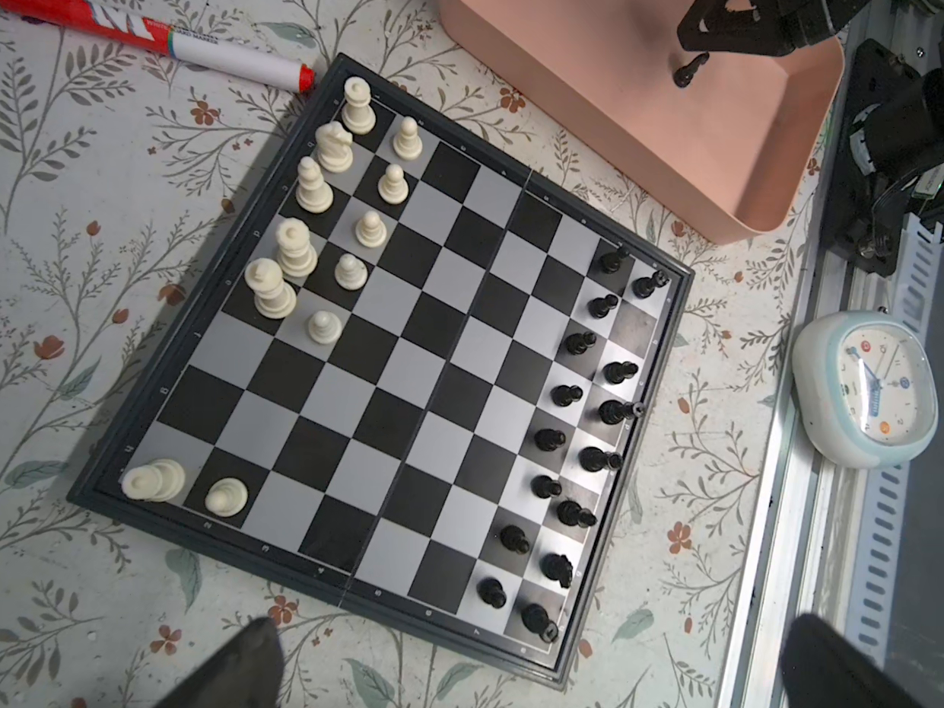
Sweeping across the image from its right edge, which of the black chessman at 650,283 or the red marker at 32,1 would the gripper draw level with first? the black chessman
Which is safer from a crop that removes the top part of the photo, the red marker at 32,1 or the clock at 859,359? the clock
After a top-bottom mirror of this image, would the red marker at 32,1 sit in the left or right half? left
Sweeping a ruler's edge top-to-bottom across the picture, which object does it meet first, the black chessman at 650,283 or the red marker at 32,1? the red marker
